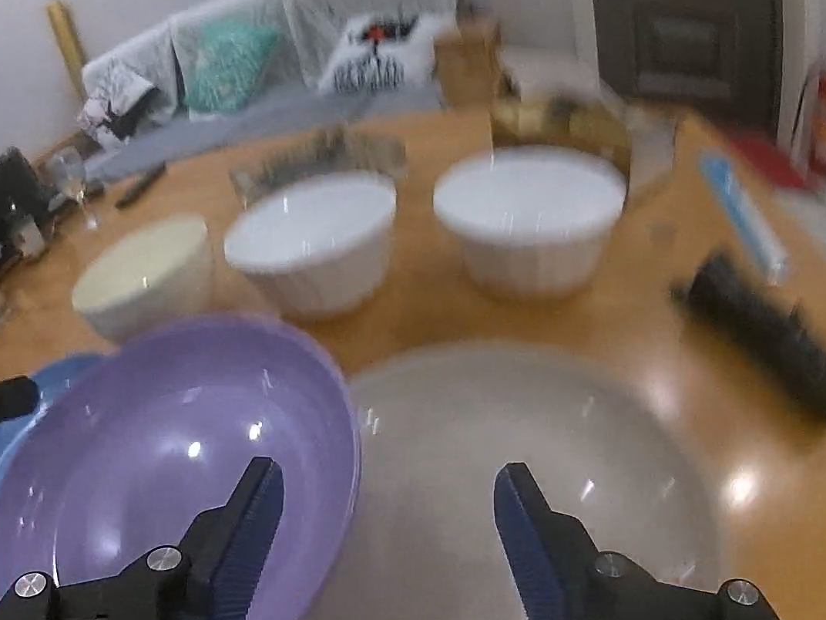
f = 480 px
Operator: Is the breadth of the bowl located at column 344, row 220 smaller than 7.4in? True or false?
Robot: True.
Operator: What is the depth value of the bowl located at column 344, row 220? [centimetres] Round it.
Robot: I'd say 35cm.
